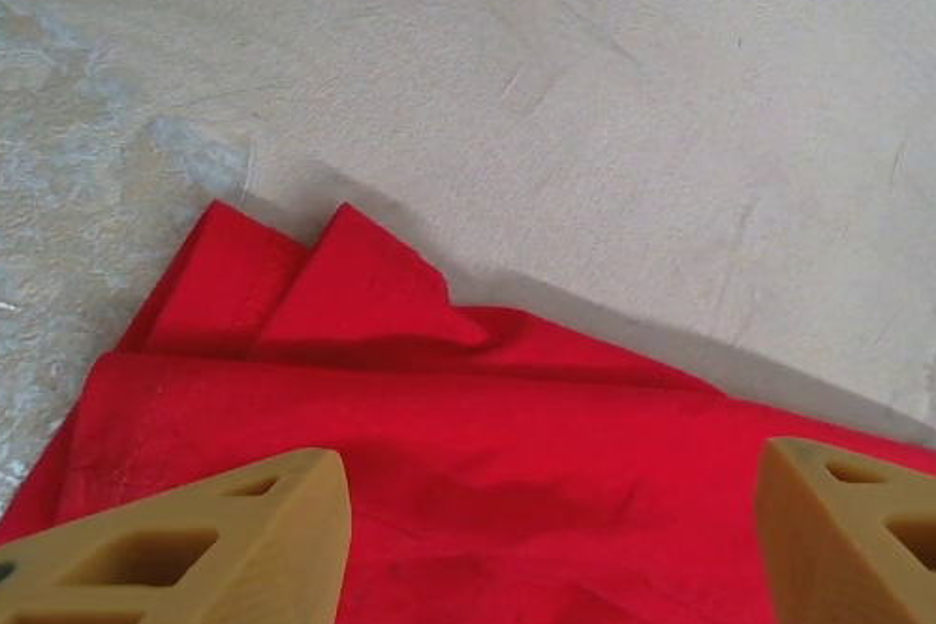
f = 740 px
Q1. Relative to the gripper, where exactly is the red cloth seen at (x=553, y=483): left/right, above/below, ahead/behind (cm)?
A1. right by 0.2 cm, down by 7.6 cm and forward by 7.0 cm

